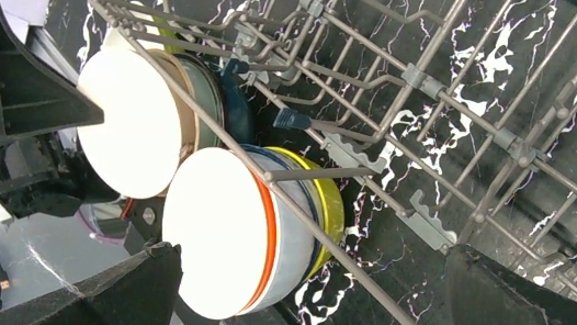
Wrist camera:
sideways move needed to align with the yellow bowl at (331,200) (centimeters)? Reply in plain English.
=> The TCP must translate sideways to align with the yellow bowl at (331,200), by 0.8 centimetres right.
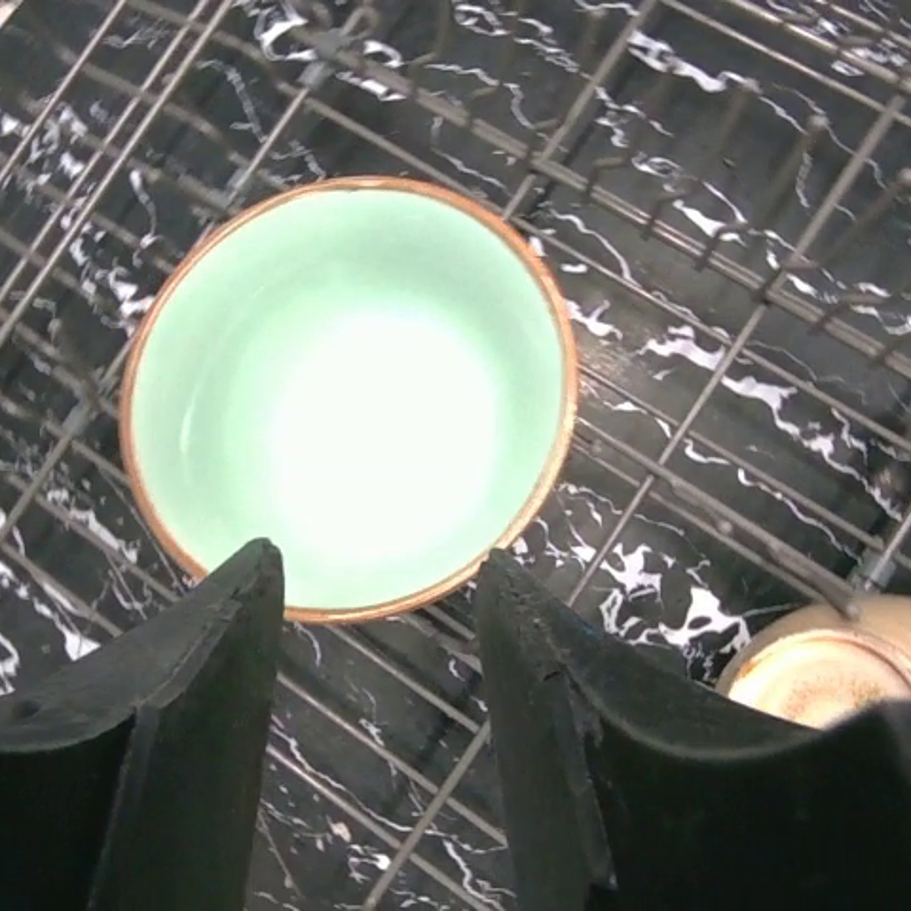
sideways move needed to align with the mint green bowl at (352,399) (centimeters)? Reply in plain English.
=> The TCP must translate sideways to align with the mint green bowl, by 0.9 centimetres left.
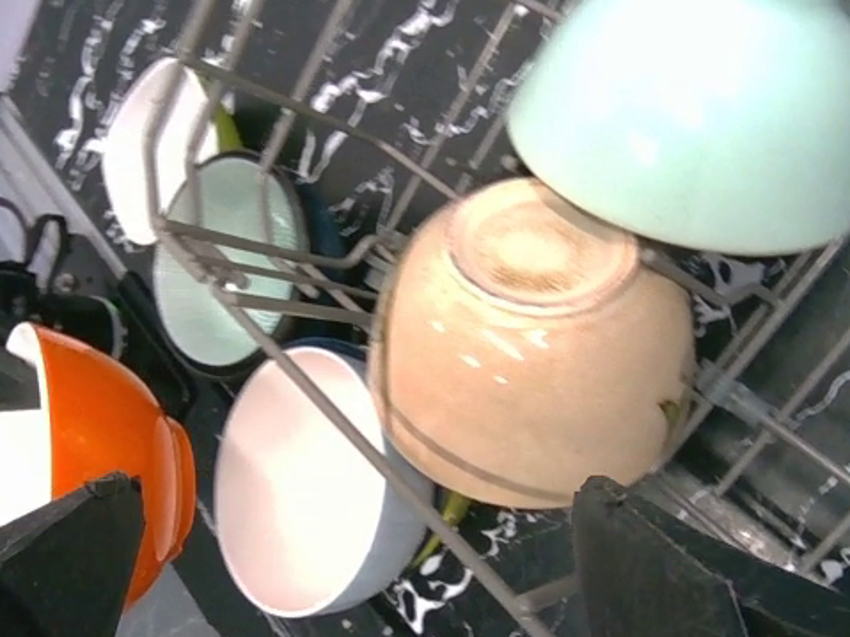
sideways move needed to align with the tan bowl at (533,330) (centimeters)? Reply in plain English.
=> The TCP must translate sideways to align with the tan bowl at (533,330), by 4.9 centimetres right.
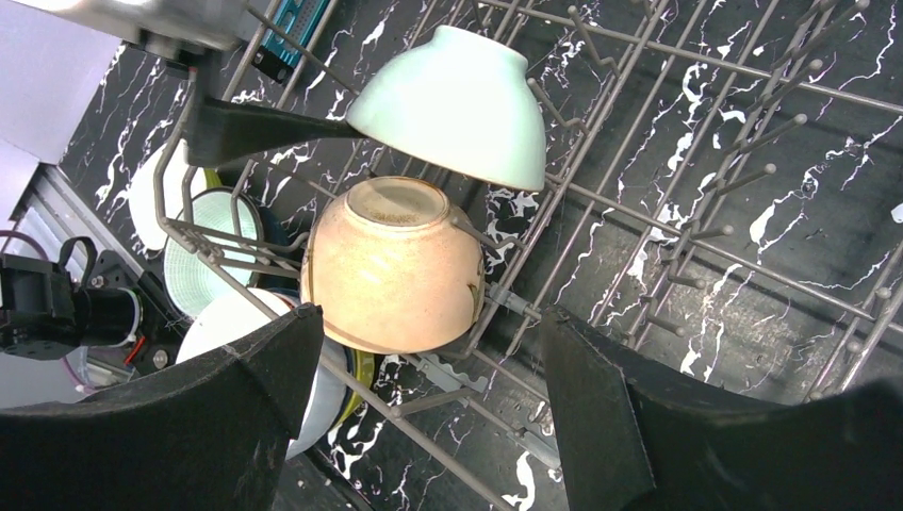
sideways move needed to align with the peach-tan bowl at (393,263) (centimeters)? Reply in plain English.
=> The TCP must translate sideways to align with the peach-tan bowl, by 2.1 centimetres left.
